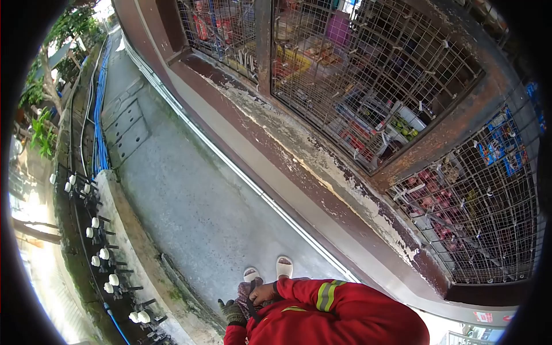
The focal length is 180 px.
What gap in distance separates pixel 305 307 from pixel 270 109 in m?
0.582

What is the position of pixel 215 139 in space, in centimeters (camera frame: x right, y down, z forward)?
(-57.1, -31.4, 144.3)

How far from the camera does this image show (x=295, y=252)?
1.288 m

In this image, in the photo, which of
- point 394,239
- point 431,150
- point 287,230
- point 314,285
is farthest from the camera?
point 287,230

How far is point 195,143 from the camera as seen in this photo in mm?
1538

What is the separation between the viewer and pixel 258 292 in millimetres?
522

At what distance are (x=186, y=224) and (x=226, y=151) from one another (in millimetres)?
751

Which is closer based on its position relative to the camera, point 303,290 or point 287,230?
point 303,290

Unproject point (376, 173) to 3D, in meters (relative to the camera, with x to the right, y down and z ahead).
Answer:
(0.221, -0.004, 0.371)

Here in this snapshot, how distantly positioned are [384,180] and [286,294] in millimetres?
446

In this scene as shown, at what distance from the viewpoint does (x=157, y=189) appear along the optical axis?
146.0 cm

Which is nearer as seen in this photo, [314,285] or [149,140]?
[314,285]

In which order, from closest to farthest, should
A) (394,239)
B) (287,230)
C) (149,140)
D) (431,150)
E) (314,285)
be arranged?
1. (431,150)
2. (394,239)
3. (314,285)
4. (287,230)
5. (149,140)

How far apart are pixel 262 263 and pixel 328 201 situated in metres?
1.064

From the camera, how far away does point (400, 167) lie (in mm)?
293

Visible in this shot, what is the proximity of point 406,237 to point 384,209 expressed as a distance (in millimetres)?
113

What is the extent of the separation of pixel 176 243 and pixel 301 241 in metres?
1.104

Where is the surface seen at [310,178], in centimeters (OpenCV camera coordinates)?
(7.7, 0.7, 47.6)

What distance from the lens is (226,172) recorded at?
1.426 meters

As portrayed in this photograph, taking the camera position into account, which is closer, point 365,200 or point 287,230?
point 365,200

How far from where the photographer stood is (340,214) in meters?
0.495

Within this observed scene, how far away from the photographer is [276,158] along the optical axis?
22.04 inches

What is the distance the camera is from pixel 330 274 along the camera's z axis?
118.8 cm
